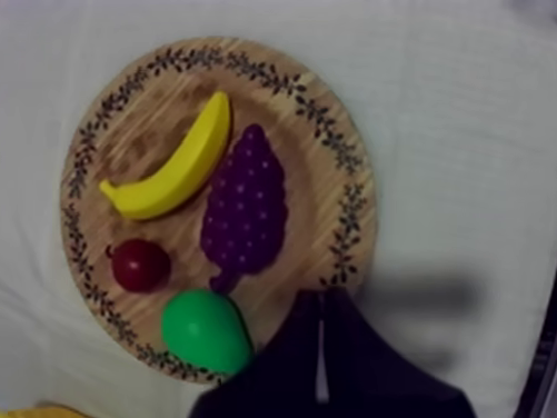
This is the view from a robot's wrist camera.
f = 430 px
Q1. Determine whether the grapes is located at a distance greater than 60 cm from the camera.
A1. no

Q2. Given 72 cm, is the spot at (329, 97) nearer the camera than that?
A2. yes

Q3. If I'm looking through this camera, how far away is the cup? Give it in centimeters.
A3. no cup in view

